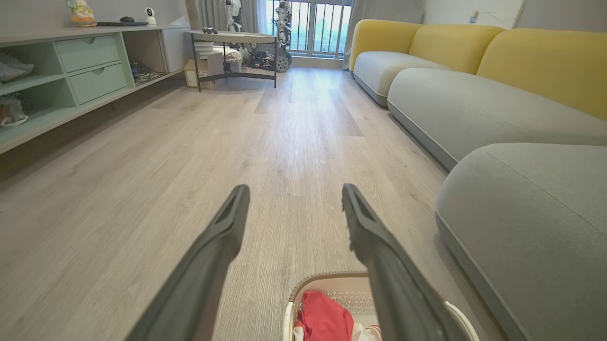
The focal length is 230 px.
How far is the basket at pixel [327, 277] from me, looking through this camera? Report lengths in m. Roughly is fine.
0.45m

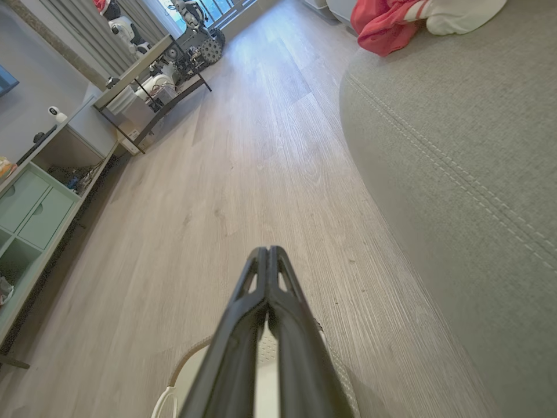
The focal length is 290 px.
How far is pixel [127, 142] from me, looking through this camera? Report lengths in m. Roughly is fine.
2.22m

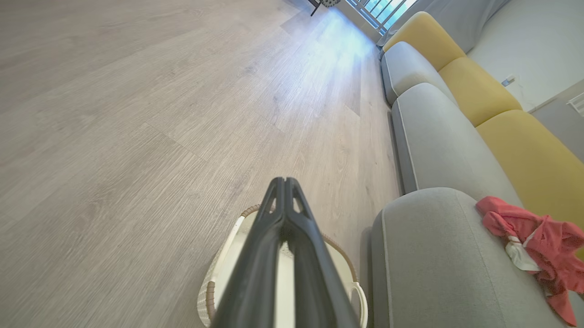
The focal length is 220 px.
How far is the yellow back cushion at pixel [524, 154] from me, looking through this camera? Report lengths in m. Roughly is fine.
1.24m

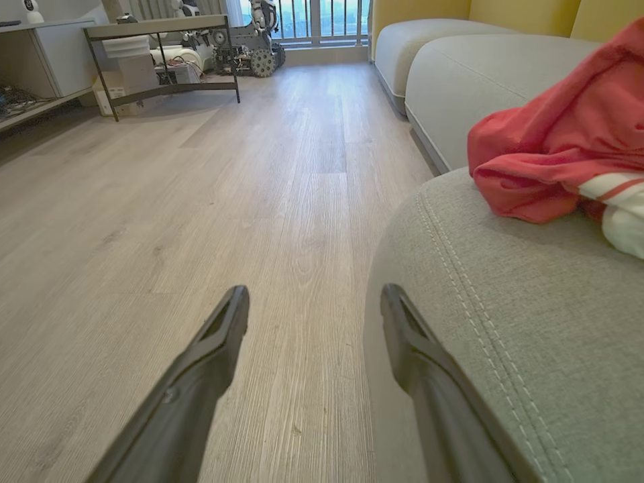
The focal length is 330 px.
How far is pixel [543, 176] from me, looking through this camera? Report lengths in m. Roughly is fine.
0.19m

